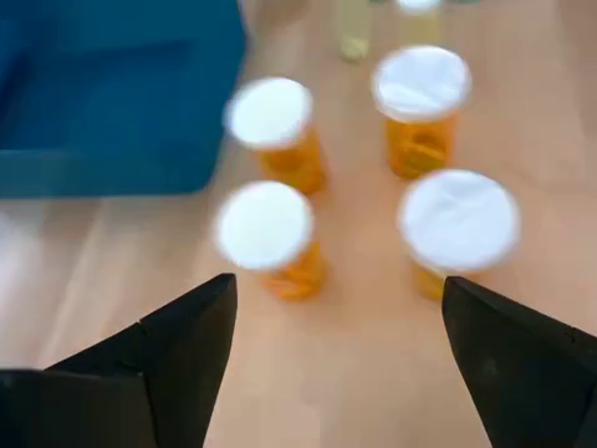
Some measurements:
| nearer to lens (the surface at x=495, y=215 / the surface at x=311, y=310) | the surface at x=495, y=215 |
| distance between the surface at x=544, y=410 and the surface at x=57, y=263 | 314 mm |
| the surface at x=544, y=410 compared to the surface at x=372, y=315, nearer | the surface at x=544, y=410 |
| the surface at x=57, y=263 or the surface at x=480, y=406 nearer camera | the surface at x=480, y=406 |
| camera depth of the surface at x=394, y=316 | 219 mm |
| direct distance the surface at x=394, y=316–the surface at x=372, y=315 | 12 mm |
